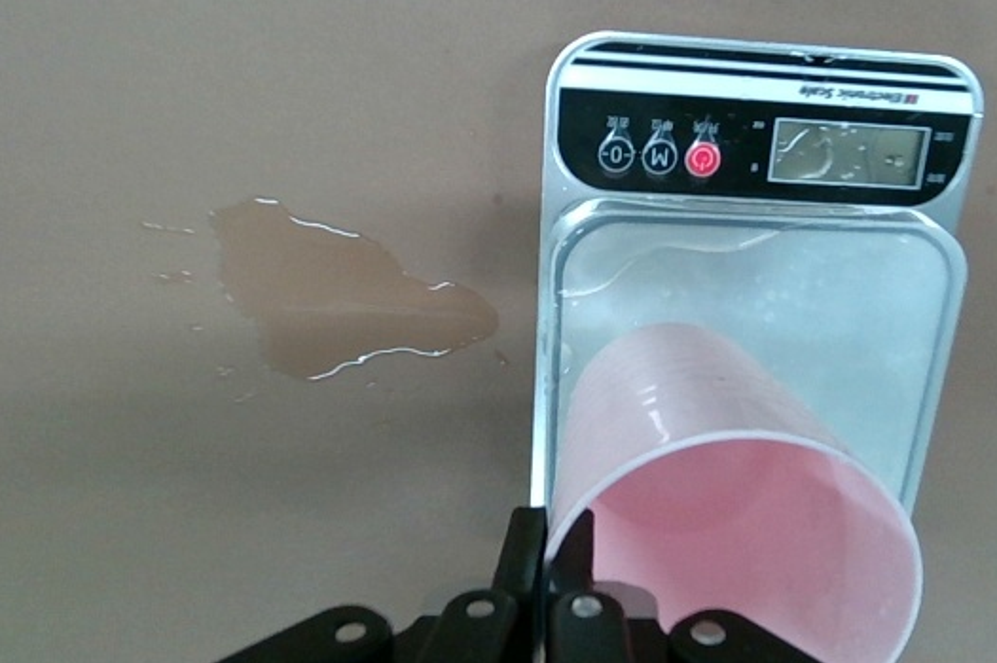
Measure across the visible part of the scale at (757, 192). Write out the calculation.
Physical size ≈ 14.3 cm
Edges: (542, 267), (962, 288)
Apparent size = sqrt((962 - 542)^2 + (288 - 267)^2) = 421 px
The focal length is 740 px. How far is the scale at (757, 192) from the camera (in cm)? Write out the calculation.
Depth = focal length * physical size / apparent size = 740 * 14.3 / 421 = 25.1 cm
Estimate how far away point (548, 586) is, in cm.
13.0
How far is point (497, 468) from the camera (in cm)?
30.2
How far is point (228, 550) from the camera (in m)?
0.306
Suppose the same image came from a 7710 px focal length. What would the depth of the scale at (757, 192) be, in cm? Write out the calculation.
Depth = focal length * physical size / apparent size = 7710 * 14.3 / 421 = 261.9 cm
